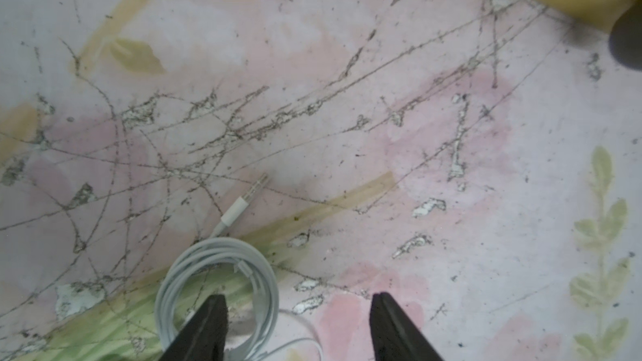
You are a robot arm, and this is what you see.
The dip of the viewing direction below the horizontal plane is 73°.
